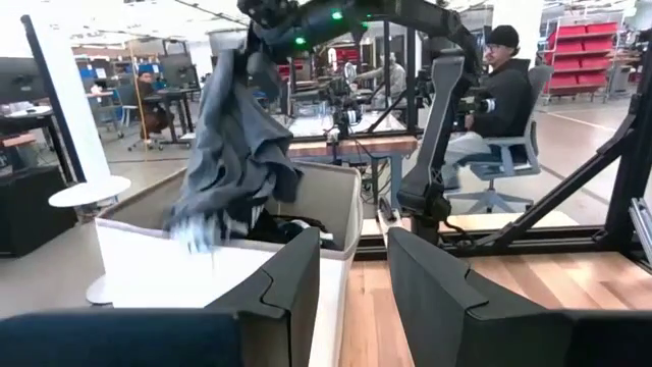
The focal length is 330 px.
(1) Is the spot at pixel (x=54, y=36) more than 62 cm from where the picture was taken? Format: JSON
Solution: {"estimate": true}
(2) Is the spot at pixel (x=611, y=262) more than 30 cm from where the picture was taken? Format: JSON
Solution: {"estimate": true}
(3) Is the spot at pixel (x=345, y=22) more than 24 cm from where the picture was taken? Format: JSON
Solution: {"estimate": true}
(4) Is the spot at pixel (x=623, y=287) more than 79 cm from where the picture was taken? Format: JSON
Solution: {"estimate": false}
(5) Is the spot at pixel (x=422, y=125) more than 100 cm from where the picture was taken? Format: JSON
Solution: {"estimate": true}
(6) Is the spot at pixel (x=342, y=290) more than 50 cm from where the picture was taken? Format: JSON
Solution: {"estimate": false}
